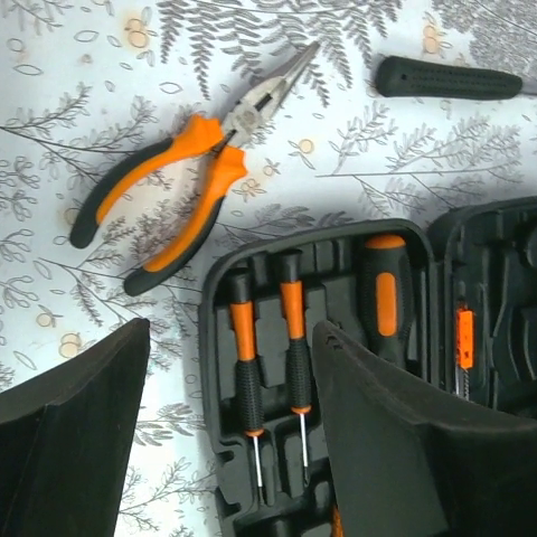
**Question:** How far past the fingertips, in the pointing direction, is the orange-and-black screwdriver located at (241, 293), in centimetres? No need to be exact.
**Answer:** about 5 cm

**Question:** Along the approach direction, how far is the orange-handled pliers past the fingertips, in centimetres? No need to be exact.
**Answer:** about 11 cm

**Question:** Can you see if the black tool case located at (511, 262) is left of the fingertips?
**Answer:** no

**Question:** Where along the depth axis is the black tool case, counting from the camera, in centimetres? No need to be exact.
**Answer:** about 30 cm

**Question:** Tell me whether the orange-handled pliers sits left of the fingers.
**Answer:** yes

